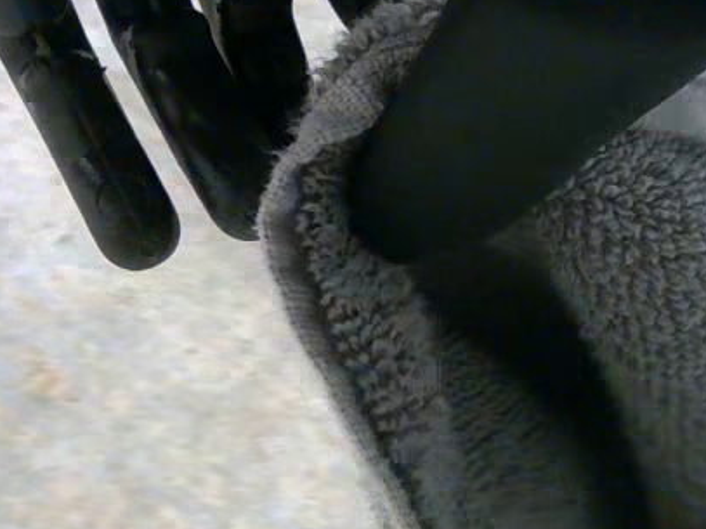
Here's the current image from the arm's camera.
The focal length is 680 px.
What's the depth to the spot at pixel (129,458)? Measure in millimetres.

Roughly 665 millimetres

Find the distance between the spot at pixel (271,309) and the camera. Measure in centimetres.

Roughly 73 centimetres

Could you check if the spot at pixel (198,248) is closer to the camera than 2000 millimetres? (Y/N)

Y

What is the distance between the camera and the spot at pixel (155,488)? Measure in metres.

Roughly 0.67 metres

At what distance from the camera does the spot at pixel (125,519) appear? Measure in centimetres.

Roughly 66 centimetres

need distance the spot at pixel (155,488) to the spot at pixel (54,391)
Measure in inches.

Roughly 5 inches

